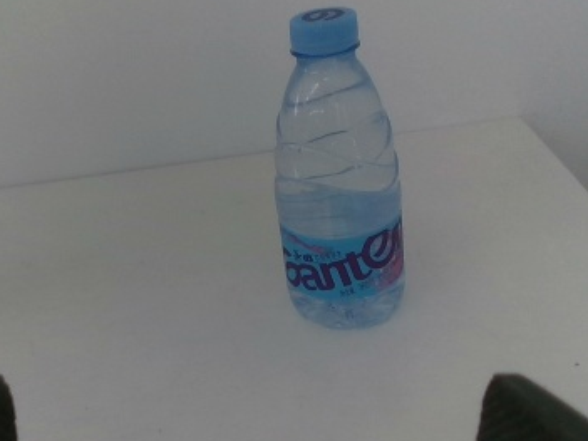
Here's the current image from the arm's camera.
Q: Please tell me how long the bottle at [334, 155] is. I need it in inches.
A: 6.5 in
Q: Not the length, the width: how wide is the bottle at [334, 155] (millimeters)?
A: 60 mm
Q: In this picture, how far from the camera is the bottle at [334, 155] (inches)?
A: 14.4 in
